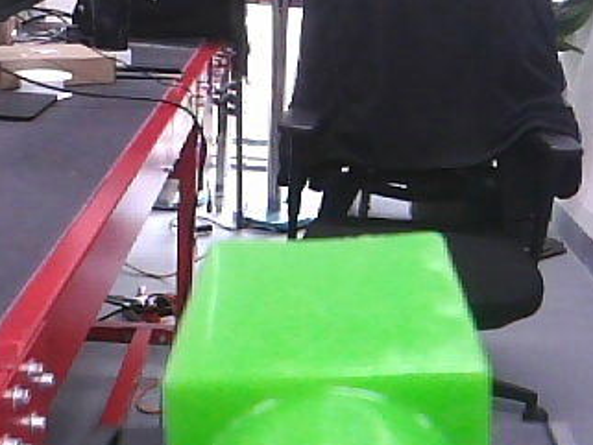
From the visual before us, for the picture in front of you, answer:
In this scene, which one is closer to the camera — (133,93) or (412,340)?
(412,340)

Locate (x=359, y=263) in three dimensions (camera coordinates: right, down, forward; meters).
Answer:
(0.007, 0.005, 0.106)

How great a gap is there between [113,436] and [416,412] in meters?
0.038

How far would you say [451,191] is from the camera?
207.1 centimetres

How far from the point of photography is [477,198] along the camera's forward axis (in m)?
2.068

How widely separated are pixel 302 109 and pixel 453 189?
0.385 metres

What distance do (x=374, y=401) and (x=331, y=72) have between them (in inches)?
77.34

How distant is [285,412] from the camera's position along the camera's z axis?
8.5 cm

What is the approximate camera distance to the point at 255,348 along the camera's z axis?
0.295ft

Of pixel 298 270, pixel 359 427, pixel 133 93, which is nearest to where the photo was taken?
pixel 359 427

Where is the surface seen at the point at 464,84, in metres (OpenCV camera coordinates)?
(0.370, -0.305, 2.022)

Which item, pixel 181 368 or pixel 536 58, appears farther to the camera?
pixel 536 58

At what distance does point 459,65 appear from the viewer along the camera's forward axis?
2018 mm

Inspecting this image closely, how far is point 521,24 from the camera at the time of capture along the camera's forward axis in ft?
6.562

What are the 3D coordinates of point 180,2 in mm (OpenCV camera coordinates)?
(-282, -537, 2268)

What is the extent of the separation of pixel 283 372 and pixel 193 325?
14 millimetres

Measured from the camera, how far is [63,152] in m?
1.301

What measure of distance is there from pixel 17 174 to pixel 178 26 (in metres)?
1.206

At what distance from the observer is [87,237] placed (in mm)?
1000

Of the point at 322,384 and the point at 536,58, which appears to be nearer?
the point at 322,384

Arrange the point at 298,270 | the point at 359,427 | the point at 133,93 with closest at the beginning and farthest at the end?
1. the point at 359,427
2. the point at 298,270
3. the point at 133,93

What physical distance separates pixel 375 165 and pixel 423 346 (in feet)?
6.407

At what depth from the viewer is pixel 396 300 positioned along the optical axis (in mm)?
98
